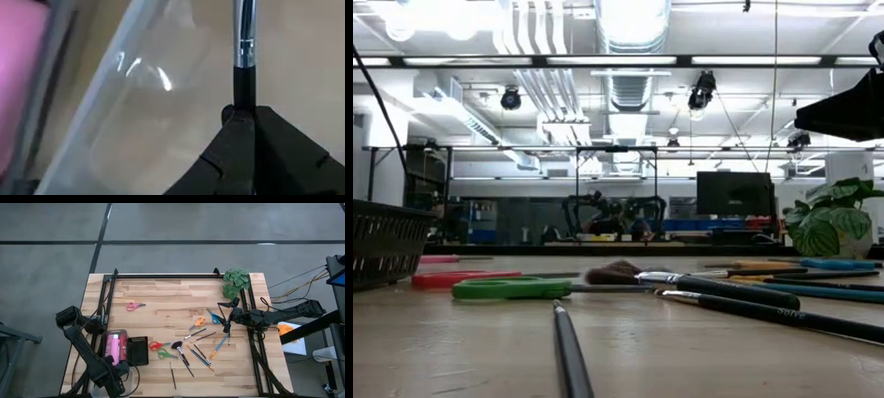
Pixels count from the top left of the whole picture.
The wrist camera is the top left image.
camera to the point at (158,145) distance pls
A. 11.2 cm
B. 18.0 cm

B

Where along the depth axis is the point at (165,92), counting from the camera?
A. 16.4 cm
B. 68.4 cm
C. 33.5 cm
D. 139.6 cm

A

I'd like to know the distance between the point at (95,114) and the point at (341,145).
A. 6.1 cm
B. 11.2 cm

B

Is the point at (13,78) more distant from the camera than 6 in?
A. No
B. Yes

A

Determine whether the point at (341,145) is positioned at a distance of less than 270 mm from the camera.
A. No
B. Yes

B

